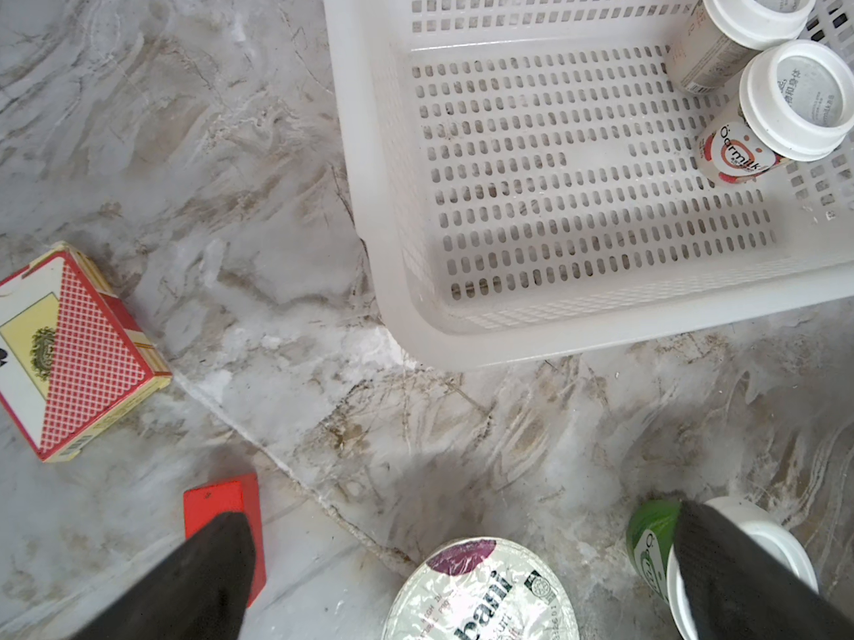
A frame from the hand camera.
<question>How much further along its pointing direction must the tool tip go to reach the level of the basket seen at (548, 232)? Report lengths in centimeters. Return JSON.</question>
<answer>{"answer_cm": 22.3}</answer>
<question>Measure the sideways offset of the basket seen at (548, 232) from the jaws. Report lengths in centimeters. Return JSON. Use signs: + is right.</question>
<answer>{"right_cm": 5.7}</answer>
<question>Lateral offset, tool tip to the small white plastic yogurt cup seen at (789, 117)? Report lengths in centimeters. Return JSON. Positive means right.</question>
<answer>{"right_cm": 18.5}</answer>
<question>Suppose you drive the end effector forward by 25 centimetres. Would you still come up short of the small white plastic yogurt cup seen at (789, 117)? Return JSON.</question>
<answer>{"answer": false}</answer>
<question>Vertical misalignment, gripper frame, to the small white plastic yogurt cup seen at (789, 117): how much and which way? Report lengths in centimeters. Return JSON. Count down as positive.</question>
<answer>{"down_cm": -5.0}</answer>
